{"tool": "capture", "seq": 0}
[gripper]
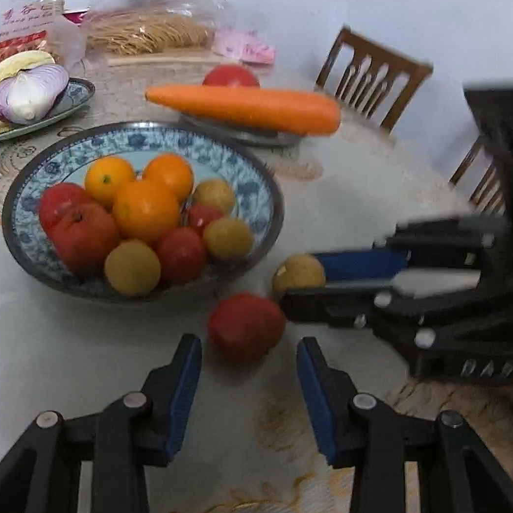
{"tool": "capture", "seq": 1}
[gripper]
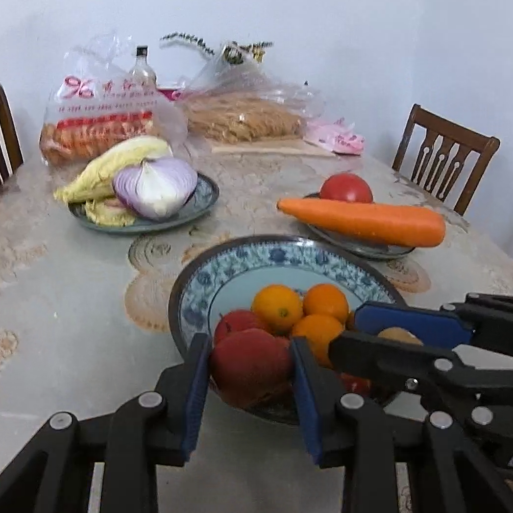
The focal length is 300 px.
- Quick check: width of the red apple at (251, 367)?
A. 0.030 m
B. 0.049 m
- A. 0.030 m
